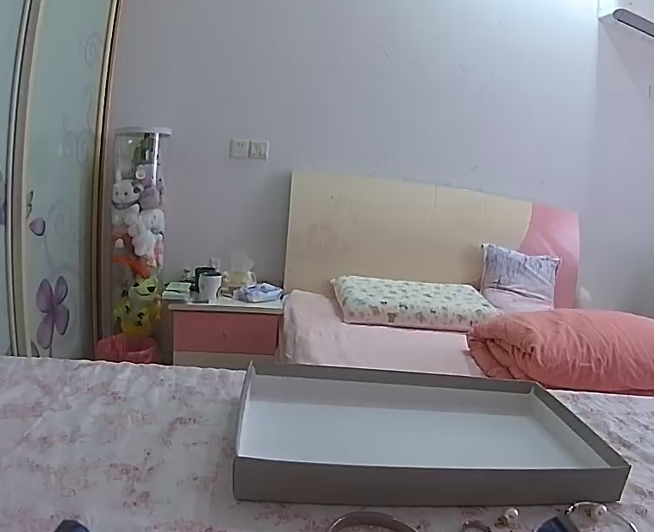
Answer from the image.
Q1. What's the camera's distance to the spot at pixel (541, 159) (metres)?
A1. 2.570m.

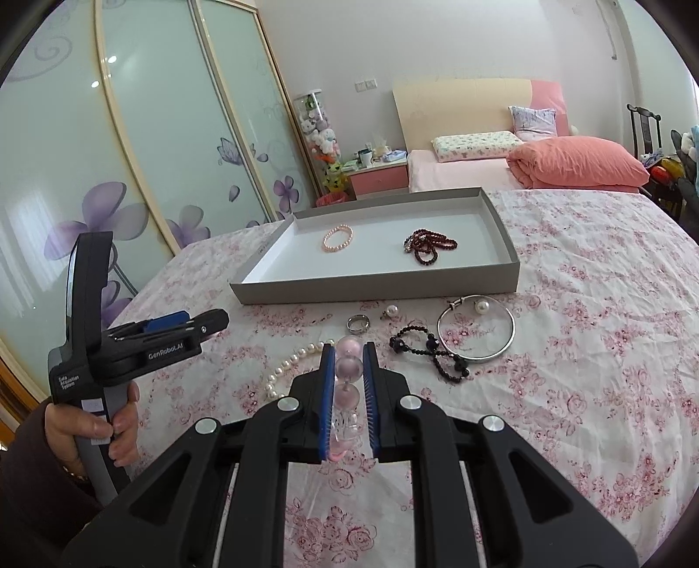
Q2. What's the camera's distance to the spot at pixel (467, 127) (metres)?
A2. 1.723m.

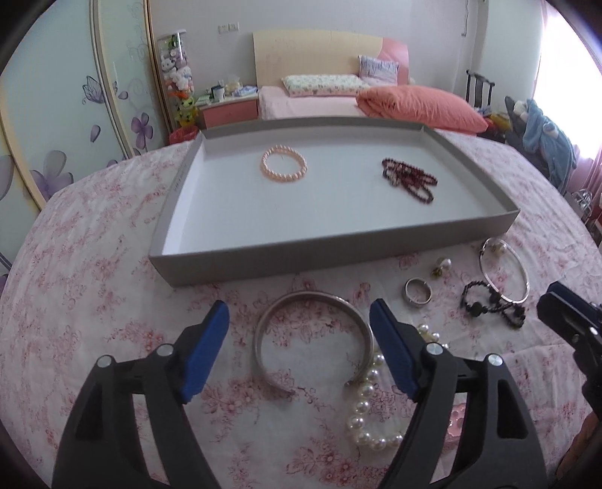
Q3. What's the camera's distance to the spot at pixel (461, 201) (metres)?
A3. 0.209m.

